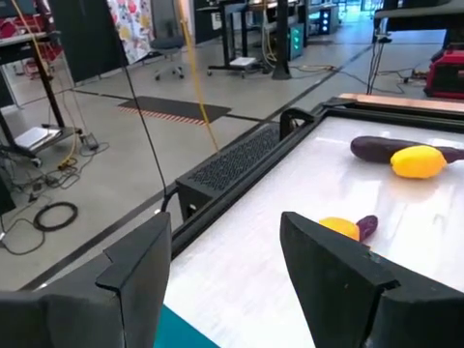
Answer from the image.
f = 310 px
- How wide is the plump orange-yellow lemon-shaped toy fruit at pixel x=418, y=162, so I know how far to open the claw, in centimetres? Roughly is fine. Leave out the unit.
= 5
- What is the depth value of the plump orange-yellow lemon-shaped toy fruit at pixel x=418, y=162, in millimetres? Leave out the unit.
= 459
